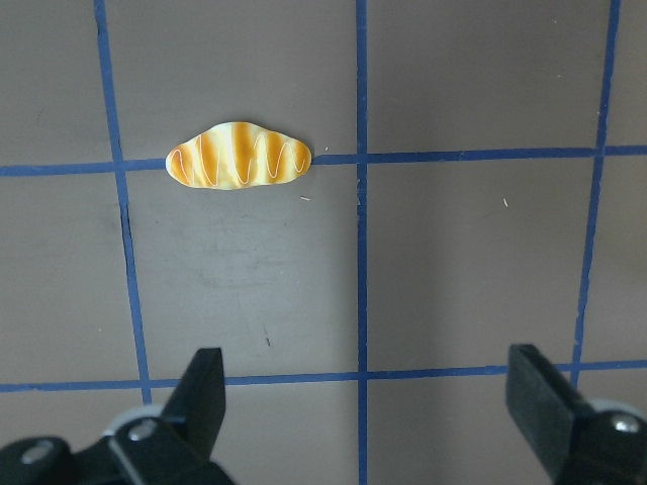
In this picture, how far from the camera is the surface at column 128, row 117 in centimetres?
45.9 cm

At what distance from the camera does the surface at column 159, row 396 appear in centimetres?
53.1 cm

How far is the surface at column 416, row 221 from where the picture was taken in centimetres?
49.2 cm

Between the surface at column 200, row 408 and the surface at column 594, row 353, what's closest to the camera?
the surface at column 200, row 408

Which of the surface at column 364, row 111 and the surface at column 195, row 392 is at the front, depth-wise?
the surface at column 195, row 392

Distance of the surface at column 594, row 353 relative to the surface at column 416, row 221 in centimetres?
25.9 cm

